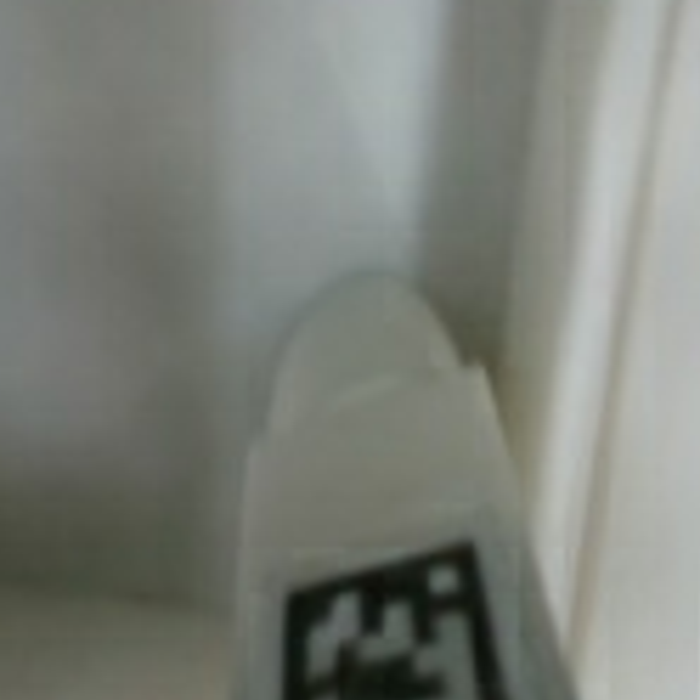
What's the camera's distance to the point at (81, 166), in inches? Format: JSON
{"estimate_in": 5.3}
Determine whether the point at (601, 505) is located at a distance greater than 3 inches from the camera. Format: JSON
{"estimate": true}
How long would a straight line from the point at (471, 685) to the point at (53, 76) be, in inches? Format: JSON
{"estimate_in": 3.4}
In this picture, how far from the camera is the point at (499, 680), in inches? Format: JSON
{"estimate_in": 2.9}
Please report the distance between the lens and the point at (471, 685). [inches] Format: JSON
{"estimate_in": 2.9}
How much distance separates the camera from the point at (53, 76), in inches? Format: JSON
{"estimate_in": 5.2}
